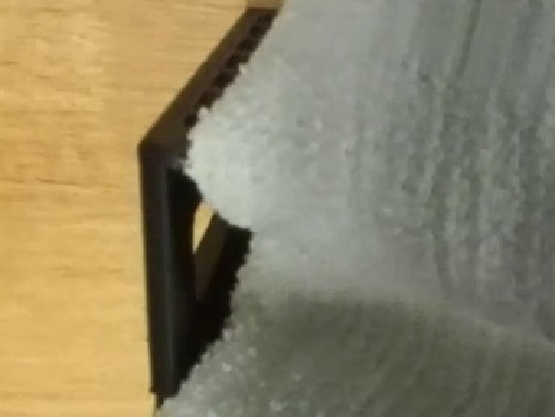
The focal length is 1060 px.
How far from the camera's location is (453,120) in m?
0.170

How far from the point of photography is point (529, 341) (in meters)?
0.170

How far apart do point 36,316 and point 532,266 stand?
0.224 m

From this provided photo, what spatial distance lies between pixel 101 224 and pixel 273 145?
0.164 meters

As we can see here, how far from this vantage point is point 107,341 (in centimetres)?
35.4

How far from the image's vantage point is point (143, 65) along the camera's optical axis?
321 millimetres

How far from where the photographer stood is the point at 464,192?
0.552 feet

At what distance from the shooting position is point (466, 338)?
17.5 cm

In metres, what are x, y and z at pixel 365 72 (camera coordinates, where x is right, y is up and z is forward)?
(0.015, 0.023, 0.179)

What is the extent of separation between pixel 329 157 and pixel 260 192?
0.049ft

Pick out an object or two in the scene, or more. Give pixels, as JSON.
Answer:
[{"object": "basket", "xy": [165, 260]}]

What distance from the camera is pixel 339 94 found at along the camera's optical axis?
0.181 metres

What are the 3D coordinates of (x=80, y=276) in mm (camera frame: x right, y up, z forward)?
(-61, -22, 347)

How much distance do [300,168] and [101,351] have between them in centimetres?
19.1

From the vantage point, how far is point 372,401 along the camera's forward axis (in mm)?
175
